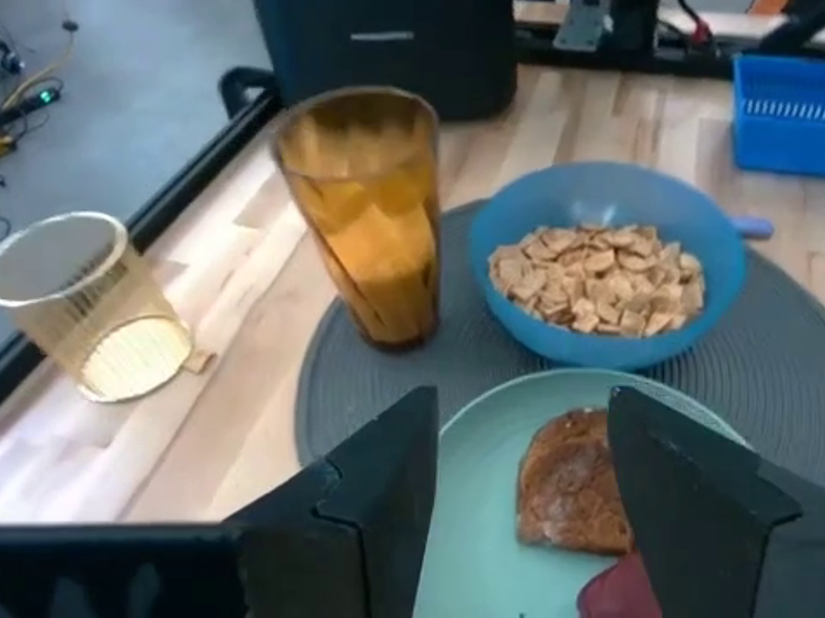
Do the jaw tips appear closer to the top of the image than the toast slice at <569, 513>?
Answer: Yes.
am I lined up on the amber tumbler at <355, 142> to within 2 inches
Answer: no
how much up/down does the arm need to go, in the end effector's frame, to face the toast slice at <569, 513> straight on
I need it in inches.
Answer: Roughly 5.7 inches down.
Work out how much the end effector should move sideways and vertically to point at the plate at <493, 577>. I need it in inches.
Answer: Correction is 0.0 inches to the left and 6.7 inches down.
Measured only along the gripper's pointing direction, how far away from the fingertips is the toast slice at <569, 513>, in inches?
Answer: Approximately 5.6 inches.
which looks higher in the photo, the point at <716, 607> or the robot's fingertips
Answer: In the photo, the robot's fingertips appear higher than the point at <716, 607>.
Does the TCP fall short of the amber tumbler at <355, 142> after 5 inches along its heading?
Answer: yes
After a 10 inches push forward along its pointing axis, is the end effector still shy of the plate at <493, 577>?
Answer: no
